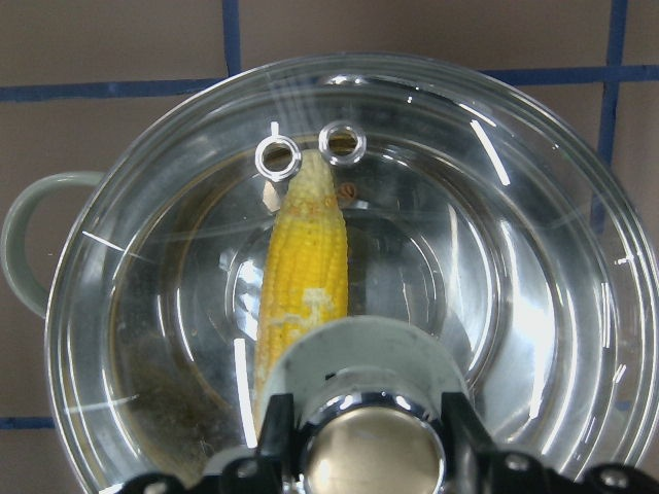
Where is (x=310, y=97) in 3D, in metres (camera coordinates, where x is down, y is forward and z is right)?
(-0.057, 0.186, -0.010)

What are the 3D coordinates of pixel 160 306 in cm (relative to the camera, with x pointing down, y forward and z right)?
(3.1, 23.6, -8.7)

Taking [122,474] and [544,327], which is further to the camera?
[544,327]

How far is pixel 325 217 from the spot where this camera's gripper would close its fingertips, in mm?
109

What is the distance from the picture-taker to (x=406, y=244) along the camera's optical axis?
0.936ft

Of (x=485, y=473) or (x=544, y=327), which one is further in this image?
(x=544, y=327)

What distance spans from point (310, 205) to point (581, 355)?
0.14 metres

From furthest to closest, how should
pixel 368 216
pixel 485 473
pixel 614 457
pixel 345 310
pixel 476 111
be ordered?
pixel 368 216, pixel 345 310, pixel 614 457, pixel 476 111, pixel 485 473

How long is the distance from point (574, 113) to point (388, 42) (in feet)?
0.42

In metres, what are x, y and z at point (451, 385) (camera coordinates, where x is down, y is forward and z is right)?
(0.045, 0.150, 0.037)

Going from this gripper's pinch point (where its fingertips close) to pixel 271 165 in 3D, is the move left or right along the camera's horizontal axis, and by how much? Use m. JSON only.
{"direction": "left", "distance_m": 0.039}

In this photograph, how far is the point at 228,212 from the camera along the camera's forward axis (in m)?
0.24

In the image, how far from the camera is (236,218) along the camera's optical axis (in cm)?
25.1

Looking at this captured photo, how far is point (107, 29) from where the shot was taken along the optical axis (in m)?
0.30

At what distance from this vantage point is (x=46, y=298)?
214 millimetres

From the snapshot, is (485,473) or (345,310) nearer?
(485,473)

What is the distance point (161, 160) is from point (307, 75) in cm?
6.5

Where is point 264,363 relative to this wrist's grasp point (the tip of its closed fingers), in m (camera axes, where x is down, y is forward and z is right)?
(0.002, 0.084, -0.048)

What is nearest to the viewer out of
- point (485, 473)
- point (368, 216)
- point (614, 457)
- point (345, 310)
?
point (485, 473)

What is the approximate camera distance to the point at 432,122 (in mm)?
190

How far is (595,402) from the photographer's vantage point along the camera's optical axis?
0.674 ft

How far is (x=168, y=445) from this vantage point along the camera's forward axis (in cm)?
21.9

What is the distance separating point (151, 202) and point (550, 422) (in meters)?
0.20

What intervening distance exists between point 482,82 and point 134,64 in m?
0.23

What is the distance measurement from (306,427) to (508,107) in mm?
134

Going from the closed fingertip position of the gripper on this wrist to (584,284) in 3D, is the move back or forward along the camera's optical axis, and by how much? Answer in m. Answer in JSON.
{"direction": "forward", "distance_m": 0.036}

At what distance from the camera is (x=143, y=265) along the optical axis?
0.695 feet
